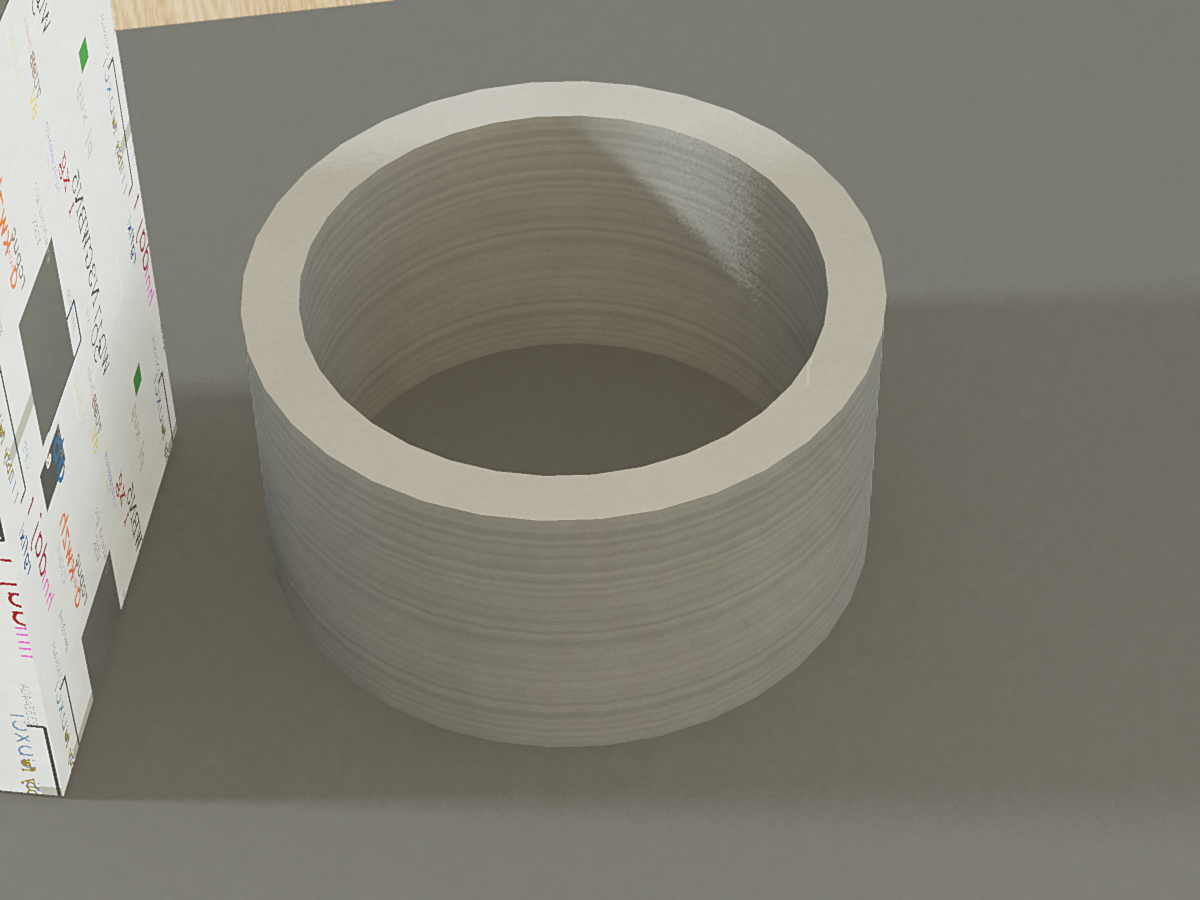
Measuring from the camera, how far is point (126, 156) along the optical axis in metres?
0.445

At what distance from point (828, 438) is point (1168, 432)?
86 mm

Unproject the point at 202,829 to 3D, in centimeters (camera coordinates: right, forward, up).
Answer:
(-5.6, 43.5, -5.4)

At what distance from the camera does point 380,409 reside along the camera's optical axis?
493mm

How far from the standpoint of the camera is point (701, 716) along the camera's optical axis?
0.447m

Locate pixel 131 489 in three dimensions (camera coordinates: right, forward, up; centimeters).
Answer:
(-7.0, 46.4, -0.6)

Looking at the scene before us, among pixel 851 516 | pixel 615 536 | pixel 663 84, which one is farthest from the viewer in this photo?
pixel 663 84

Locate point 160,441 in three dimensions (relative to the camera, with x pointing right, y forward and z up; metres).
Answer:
(-0.068, 0.479, 0.001)

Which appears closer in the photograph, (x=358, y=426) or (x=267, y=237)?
(x=358, y=426)

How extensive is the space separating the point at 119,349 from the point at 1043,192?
16.9cm

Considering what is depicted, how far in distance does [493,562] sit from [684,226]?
0.084 m

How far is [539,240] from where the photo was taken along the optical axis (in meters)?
0.487

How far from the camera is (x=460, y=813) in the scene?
1.434ft

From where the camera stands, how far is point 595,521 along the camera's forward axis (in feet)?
1.349

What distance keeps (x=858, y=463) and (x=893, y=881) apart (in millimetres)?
60

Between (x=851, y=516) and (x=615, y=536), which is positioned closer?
(x=615, y=536)

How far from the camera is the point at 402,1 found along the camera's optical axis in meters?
0.568

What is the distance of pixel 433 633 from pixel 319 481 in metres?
0.027

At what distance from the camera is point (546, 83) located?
475mm

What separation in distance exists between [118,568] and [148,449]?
0.072ft

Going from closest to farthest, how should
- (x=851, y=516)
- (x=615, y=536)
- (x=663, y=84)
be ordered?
(x=615, y=536), (x=851, y=516), (x=663, y=84)

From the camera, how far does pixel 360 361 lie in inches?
18.94
